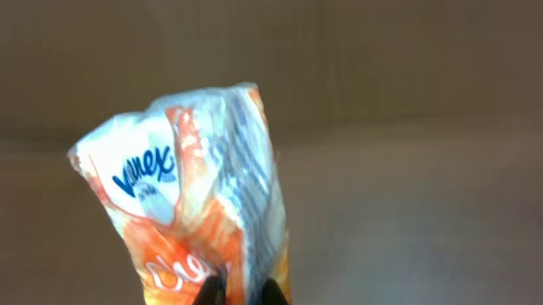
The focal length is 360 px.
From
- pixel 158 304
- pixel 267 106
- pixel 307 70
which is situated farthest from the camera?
pixel 267 106

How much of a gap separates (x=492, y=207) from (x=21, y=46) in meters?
0.53

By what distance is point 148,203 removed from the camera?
0.09m

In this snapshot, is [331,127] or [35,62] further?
[331,127]

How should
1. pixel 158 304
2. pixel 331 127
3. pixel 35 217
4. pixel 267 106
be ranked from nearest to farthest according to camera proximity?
1. pixel 158 304
2. pixel 267 106
3. pixel 331 127
4. pixel 35 217

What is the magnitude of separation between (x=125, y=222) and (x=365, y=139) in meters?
0.42

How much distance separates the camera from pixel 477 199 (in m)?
0.41

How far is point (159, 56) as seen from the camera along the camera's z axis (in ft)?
1.20

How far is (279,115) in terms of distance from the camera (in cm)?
45.1

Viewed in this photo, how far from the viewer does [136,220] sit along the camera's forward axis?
89 mm

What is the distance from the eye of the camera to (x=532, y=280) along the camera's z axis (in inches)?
14.36

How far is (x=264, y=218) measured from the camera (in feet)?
0.31

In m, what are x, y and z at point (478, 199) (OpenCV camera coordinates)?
(0.232, 0.053, 0.413)

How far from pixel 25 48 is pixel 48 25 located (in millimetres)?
49

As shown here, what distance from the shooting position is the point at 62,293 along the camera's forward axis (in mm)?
440

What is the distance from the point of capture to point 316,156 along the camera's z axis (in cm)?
47.5

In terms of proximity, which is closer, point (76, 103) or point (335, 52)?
point (335, 52)

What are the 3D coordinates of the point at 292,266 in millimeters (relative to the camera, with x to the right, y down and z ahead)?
(24, 131, 409)

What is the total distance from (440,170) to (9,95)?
0.54m

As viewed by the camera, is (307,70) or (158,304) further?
(307,70)

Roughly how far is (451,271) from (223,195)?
374mm

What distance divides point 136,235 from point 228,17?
0.27m

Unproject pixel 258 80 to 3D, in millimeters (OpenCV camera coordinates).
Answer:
(-15, -79, 394)
